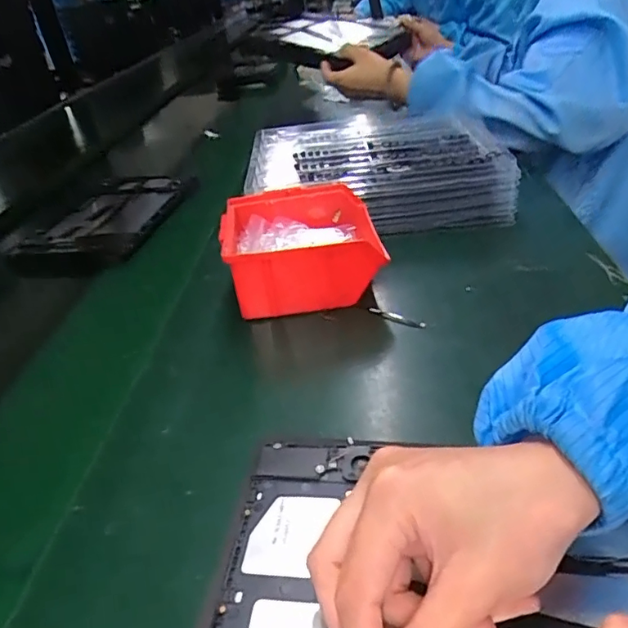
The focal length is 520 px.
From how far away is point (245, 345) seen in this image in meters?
0.428

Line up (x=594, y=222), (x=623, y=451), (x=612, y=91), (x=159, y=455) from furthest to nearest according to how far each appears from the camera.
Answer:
(x=594, y=222), (x=612, y=91), (x=159, y=455), (x=623, y=451)

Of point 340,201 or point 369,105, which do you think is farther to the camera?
point 369,105

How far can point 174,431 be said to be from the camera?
360 mm

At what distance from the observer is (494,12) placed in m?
1.340

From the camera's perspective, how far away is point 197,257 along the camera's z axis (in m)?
0.616

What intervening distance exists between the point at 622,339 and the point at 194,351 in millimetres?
306

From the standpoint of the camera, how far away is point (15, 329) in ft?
3.038

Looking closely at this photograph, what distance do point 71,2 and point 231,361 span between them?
1556 mm

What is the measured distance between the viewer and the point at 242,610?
0.733 ft

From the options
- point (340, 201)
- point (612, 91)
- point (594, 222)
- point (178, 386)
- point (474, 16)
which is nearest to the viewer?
point (178, 386)

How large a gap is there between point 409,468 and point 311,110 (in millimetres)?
1004

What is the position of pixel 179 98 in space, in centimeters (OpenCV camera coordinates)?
(-34.9, -55.9, 135.1)

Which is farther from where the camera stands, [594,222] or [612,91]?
[594,222]

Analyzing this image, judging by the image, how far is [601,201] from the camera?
757mm

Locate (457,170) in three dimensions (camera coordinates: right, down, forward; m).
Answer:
(0.145, -0.145, 0.528)

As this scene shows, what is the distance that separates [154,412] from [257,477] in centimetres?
13.1

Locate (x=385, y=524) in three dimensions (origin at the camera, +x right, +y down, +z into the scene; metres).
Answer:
(0.026, 0.076, 0.189)

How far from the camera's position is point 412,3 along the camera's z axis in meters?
1.741

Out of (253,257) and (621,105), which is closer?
(253,257)

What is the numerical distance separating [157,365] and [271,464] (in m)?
0.172

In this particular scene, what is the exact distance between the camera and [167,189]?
2.323 feet

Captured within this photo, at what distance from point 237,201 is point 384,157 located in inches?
7.01
